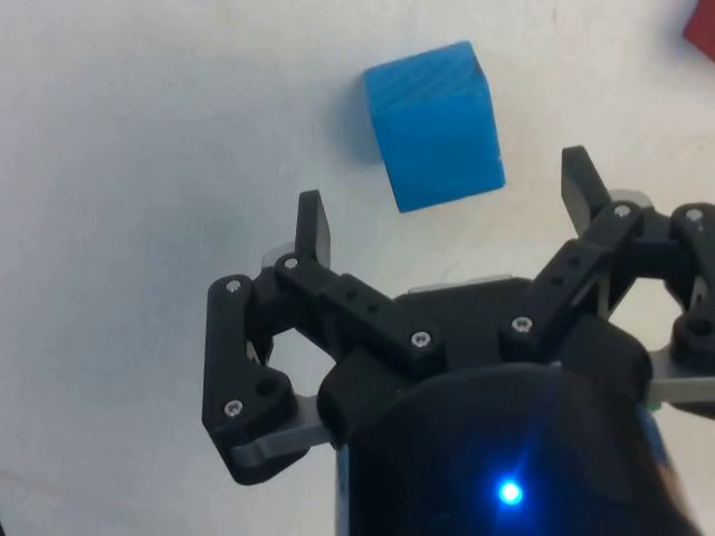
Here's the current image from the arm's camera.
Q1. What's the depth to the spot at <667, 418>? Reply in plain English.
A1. The camera depth at the spot at <667, 418> is 47.1 cm.

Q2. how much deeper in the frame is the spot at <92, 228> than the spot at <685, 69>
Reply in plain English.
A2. Depth-wise, the spot at <92, 228> exceeds the spot at <685, 69> by 4.9 cm.

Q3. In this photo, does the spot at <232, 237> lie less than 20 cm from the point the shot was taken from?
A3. no

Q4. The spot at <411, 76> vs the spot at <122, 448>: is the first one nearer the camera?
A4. yes

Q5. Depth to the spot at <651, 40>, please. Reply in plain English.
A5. The estimated depth of the spot at <651, 40> from the camera is 31.1 cm.

